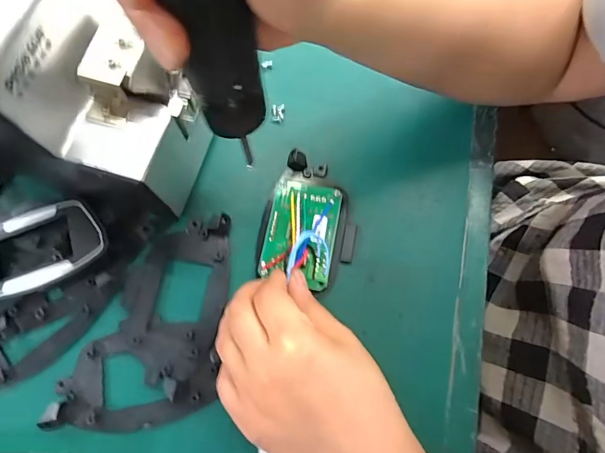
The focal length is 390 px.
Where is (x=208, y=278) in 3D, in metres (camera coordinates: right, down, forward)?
(-0.069, 0.038, 0.288)

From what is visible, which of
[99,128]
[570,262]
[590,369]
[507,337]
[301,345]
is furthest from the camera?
[507,337]

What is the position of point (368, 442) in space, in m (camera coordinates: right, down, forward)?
(0.033, 0.110, 0.204)

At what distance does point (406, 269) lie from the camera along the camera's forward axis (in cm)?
29.1

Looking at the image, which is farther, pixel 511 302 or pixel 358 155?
pixel 511 302

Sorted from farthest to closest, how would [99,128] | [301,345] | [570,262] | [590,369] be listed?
[570,262], [590,369], [99,128], [301,345]

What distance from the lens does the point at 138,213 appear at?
28.8cm

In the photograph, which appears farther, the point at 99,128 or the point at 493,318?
the point at 493,318

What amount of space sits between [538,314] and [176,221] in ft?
1.048

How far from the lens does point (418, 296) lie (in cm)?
28.6

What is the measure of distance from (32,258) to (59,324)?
0.178ft

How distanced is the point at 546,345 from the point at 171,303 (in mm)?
312

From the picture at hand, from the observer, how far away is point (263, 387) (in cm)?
21.3

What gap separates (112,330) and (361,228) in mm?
192

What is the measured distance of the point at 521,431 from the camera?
1.147ft

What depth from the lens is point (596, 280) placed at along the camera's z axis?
28.3cm

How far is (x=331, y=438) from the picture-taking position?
207mm

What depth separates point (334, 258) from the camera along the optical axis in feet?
0.947

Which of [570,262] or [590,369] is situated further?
[570,262]

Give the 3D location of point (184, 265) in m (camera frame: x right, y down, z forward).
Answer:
(-0.087, 0.029, 0.288)

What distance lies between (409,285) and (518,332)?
14.5cm

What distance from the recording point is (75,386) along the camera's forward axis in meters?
0.263

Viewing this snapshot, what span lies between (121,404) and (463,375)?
0.755 ft
